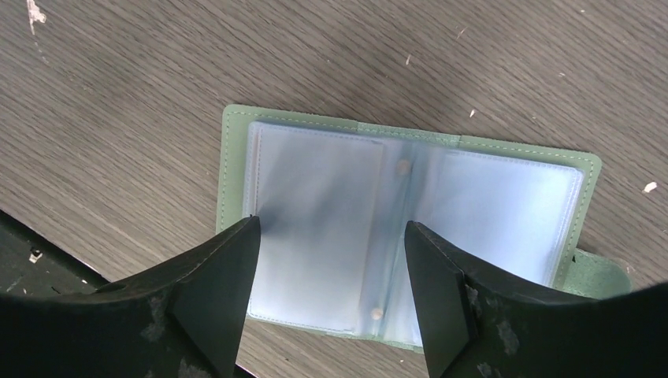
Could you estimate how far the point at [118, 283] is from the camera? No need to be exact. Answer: ~82 mm
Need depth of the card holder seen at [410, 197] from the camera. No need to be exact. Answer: ~149 mm
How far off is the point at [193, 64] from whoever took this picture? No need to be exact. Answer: ~149 mm
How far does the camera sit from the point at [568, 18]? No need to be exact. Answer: ~131 mm
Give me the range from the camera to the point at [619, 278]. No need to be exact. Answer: ~151 mm
